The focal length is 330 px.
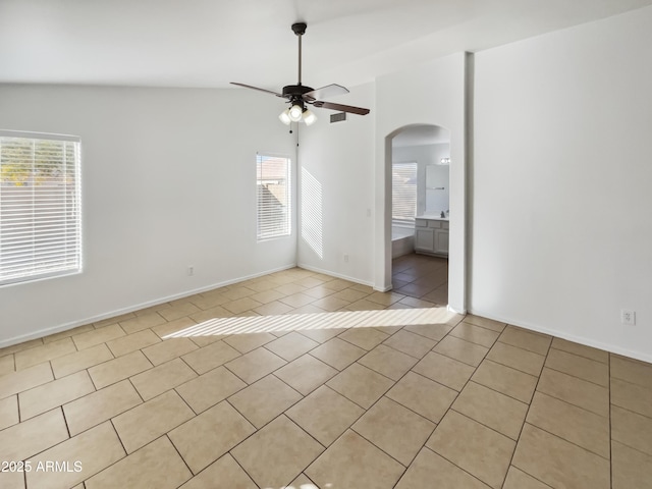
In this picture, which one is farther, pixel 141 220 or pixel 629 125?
pixel 141 220

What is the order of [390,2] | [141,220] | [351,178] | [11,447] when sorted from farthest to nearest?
[351,178], [141,220], [390,2], [11,447]

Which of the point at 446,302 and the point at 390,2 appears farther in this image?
the point at 446,302

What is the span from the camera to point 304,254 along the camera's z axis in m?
6.23

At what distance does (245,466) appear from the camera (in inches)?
74.2

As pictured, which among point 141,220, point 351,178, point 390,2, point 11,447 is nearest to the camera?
point 11,447

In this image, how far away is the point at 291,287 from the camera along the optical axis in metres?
5.13

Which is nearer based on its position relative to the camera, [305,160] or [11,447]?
[11,447]

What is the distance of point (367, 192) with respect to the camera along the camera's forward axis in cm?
505

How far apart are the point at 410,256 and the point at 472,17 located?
5183 mm

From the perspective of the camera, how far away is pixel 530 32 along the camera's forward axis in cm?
319

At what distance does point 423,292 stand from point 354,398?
2735 mm

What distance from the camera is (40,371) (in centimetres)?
286

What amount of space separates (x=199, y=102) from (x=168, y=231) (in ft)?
6.06

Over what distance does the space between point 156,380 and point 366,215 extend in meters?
3.52

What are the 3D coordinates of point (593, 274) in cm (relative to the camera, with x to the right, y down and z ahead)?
(258, 29, 318)

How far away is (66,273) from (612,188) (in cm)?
560

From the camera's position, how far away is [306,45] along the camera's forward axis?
10.7 feet

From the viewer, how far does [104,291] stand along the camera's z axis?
393 cm

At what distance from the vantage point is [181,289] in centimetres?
471

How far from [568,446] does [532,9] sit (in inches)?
128

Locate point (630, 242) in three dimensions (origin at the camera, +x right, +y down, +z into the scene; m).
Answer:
(2.75, -0.01, 2.97)

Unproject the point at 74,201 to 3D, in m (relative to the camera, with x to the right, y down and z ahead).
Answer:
(-2.77, -0.48, 3.63)
